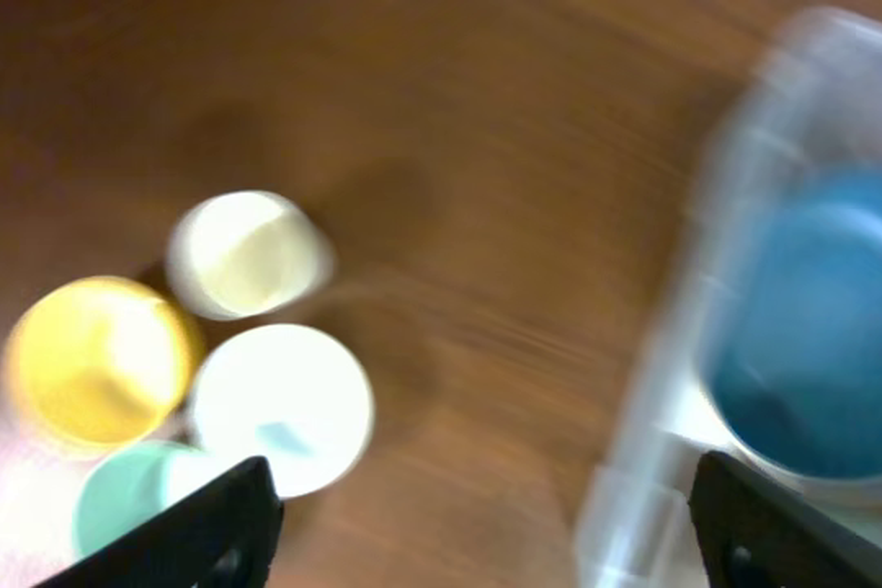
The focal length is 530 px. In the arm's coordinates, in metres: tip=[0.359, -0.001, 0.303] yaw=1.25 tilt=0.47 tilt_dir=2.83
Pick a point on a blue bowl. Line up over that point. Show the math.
Blue bowl: pixel (858, 376)
Spot straight below the gripper: (490, 344)
Gap right in the picture ~ 0.268 m
Gap up in the picture ~ -0.019 m
Picture right, in the arm's axes = (cos(yaw), sin(yaw)) = (cos(1.25), sin(1.25)) = (0.315, 0.949)
Picture up, in the arm's axes = (-sin(yaw), cos(yaw)) = (-0.949, 0.315)
Move = gap right * picture right + gap up * picture up = 0.268 * (0.315, 0.949) + (-0.019) * (-0.949, 0.315) = (0.102, 0.248) m
Goal = tip + move = (0.359, -0.001) + (0.102, 0.248) = (0.461, 0.247) m
Distance to move = sqrt(0.102**2 + 0.248**2) = 0.268 m
Lined up before moving (within 0.02 m)? 0.268 >= 0.02, so no
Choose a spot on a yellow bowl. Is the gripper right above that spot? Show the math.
Yellow bowl: pixel (103, 351)
Spot straight below the gripper: (490, 344)
Gap right in the picture ~ -0.303 m
Gap up in the picture ~ -0.008 m
Picture right, in the arm's axes = (cos(yaw), sin(yaw)) = (cos(1.25), sin(1.25)) = (0.315, 0.949)
Picture up, in the arm's axes = (-sin(yaw), cos(yaw)) = (-0.949, 0.315)
Move = gap right * picture right + gap up * picture up = -0.303 * (0.315, 0.949) + (-0.008) * (-0.949, 0.315) = (-0.088, -0.290) m
Goal = tip + move = (0.359, -0.001) + (-0.088, -0.290) = (0.271, -0.291) m
Distance to move = sqrt((-0.088)**2 + (-0.290)**2) = 0.303 m
Lined up (within 0.02 m)? 0.303 >= 0.02, so no
